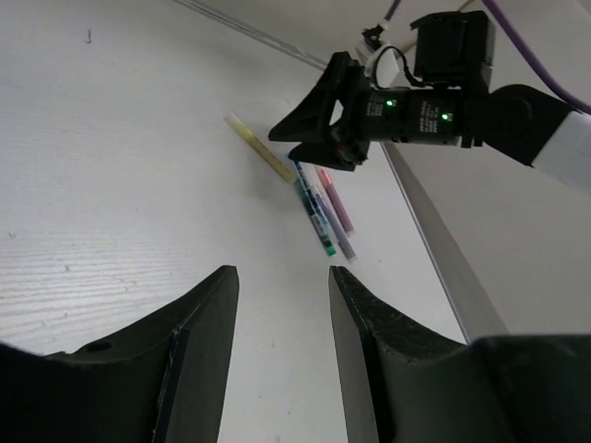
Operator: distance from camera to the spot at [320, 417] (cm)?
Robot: 37.9 cm.
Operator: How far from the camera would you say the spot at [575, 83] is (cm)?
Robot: 66.9 cm.
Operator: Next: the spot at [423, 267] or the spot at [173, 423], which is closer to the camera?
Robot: The spot at [173, 423].
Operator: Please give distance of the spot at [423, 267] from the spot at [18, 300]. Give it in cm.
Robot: 60.4 cm.
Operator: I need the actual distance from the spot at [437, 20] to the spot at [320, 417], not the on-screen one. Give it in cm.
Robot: 39.3 cm.
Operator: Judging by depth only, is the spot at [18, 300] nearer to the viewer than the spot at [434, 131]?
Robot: Yep.
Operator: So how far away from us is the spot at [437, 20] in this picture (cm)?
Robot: 34.7 cm.
